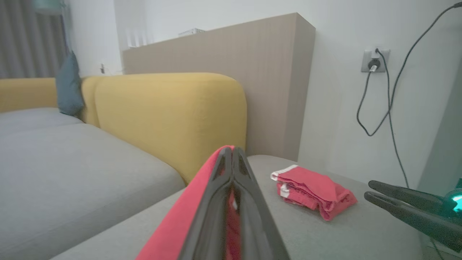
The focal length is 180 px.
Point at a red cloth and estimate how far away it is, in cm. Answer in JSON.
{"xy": [308, 190], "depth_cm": 37.8}
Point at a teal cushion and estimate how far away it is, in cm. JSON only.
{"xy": [68, 78], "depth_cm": 134.6}
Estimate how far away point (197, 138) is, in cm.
63.0
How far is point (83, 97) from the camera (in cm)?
136.2
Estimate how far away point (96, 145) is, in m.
0.797
